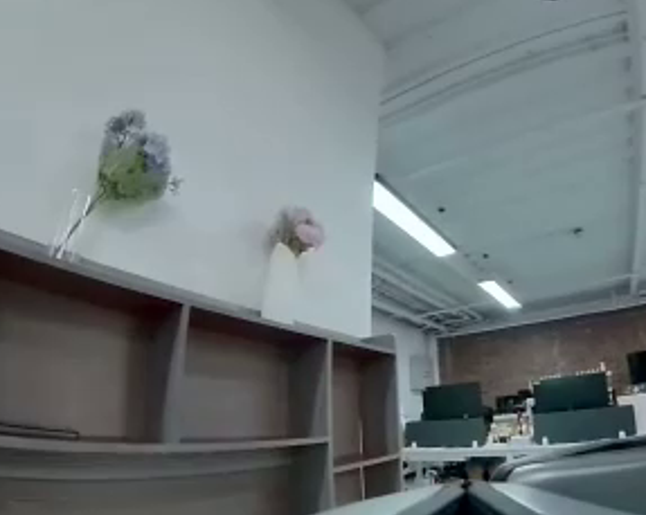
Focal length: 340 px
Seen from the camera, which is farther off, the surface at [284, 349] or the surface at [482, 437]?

surface at [482, 437]

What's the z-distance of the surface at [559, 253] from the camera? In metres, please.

3.29

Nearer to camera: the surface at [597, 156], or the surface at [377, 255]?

surface at [597, 156]

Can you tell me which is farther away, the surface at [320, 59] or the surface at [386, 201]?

surface at [386, 201]

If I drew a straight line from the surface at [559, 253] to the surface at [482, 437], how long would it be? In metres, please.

2.38

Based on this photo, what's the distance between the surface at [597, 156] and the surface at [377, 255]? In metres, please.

2.52

